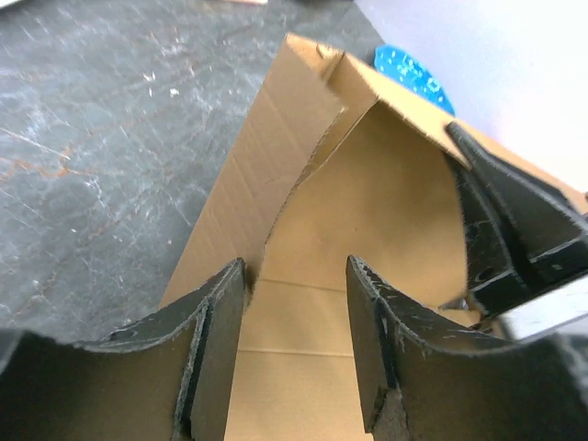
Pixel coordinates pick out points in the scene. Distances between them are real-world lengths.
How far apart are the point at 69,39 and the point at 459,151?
0.322 m

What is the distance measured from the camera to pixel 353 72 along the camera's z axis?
0.576ft

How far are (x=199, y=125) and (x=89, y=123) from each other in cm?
9.3

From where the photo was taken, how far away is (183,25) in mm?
387

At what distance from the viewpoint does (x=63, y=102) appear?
0.893 feet

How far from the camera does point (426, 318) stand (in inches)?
3.40

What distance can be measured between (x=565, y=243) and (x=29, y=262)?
0.899 feet

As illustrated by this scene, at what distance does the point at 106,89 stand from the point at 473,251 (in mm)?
303

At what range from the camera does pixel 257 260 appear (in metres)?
0.153

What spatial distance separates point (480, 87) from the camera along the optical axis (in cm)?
64.3

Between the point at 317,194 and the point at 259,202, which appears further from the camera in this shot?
the point at 317,194

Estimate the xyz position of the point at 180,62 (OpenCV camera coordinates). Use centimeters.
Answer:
(-12.0, -16.1, 36.1)

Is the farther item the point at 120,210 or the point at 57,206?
the point at 120,210

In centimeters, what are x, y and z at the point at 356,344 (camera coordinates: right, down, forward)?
(2.0, 4.3, 12.6)

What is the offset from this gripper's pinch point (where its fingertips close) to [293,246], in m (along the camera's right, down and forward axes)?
(-0.003, 0.000, 0.125)

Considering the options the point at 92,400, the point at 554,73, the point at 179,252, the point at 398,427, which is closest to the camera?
the point at 92,400

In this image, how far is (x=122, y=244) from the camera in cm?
24.9

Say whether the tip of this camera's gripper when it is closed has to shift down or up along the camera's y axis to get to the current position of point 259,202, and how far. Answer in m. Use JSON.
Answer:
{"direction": "up", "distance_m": 0.027}

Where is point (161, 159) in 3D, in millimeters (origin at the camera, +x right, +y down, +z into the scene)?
(-114, -51, 297)

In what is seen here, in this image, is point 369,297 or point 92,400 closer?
point 92,400

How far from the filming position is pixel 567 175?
61.8 centimetres

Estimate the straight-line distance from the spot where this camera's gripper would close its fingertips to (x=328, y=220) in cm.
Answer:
12.6

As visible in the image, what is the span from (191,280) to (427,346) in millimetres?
165

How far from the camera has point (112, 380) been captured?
4.9 cm

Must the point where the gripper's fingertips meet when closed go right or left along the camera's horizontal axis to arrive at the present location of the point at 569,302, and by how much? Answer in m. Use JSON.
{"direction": "right", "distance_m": 0.101}

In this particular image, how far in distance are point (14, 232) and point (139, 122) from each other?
0.130 meters

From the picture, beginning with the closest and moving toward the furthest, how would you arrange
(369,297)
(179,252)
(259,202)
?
(369,297)
(259,202)
(179,252)
